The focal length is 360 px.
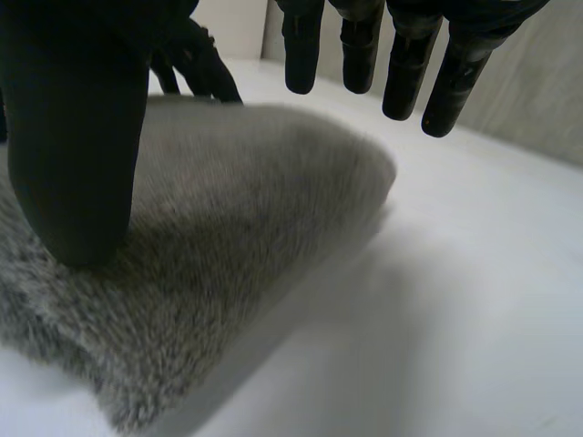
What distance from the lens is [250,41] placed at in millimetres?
871

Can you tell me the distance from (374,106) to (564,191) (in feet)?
1.110

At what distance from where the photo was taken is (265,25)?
881 millimetres

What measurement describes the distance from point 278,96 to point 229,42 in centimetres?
30.6

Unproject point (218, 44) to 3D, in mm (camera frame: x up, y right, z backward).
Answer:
(392, -160, -817)

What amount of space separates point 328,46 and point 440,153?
0.413m

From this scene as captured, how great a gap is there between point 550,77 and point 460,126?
14.1 centimetres

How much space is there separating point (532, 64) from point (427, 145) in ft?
0.669

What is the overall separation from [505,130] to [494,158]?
0.103m

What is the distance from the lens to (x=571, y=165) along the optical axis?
1.751ft

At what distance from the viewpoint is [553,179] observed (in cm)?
48.6

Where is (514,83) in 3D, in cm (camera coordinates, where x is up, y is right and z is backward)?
(20.9, 35.6, -56.0)

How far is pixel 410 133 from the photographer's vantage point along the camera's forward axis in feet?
1.861

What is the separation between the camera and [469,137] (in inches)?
23.13

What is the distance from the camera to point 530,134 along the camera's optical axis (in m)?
0.561

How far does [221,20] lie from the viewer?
0.795m

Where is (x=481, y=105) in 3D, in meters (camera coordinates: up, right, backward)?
(0.186, 0.325, -0.600)

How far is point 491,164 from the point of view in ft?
1.647
